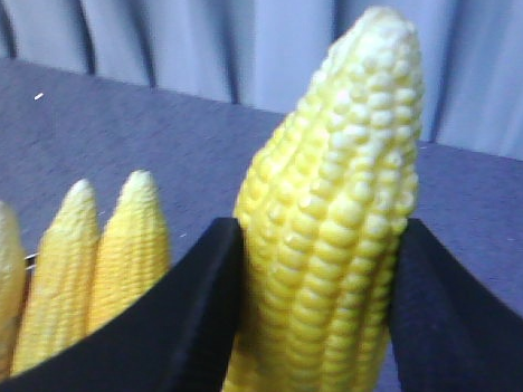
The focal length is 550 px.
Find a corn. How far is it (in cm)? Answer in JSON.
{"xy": [325, 202], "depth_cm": 9.9}
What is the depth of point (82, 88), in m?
0.744
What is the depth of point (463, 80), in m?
0.616
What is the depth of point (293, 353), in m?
0.107
